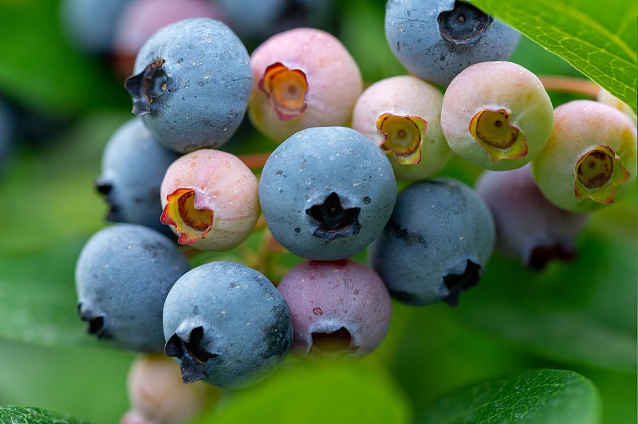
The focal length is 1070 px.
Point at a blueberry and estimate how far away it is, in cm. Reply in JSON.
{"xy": [326, 192], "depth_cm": 11.3}
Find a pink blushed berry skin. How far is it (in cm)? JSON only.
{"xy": [336, 307], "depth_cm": 11.9}
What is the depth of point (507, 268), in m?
0.161
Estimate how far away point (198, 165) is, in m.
0.122
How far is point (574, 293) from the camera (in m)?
0.158
